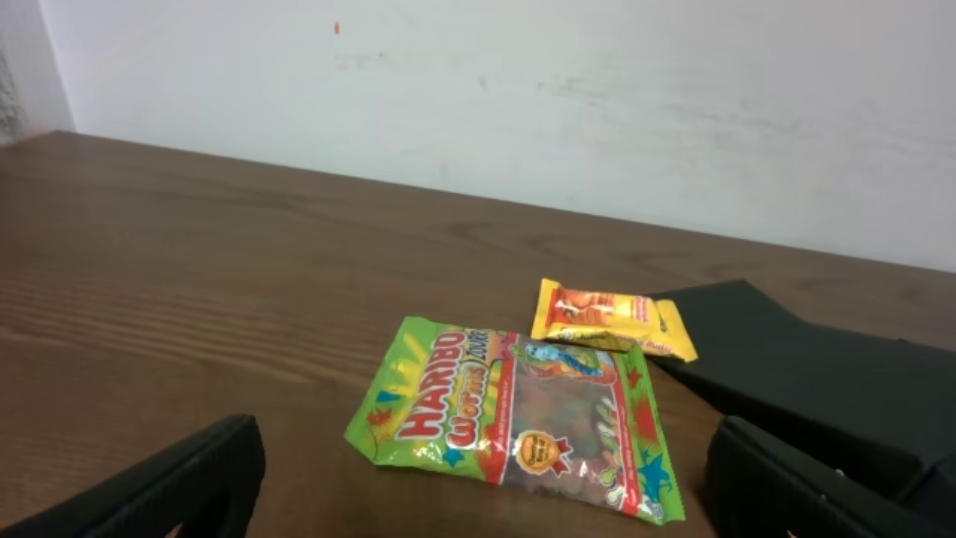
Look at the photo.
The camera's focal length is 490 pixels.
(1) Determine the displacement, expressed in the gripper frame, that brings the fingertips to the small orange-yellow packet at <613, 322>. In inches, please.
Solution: right: 4.0 inches, then down: 5.1 inches, then forward: 9.9 inches
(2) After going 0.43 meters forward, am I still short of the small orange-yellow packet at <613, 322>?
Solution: nope
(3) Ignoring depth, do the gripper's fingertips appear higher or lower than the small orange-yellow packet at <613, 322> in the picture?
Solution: lower
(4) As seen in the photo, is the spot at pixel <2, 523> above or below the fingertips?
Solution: below
